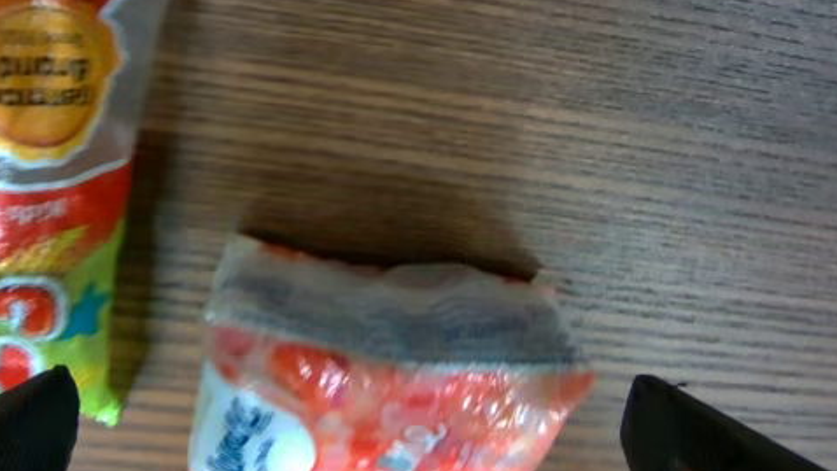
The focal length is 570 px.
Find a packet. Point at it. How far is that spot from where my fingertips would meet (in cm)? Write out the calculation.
Where the fingertips would meet: at (349, 400), depth ~ 9.5 cm
Packet: at (396, 379), depth ~ 9.5 cm
Forward = object depth - fingertip depth = 9.5 - 9.5 = 0.0 cm
Right of the fingertips ~ 0.8 cm
Down from the fingertips ~ -0.3 cm
Total distance = sqrt(forward**2 + right**2 + down**2) = sqrt(0.0**2 + 0.8**2 + (-0.3)**2) = 0.9 cm
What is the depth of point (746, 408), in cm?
14.5
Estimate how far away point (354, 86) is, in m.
0.100
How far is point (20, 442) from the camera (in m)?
0.079
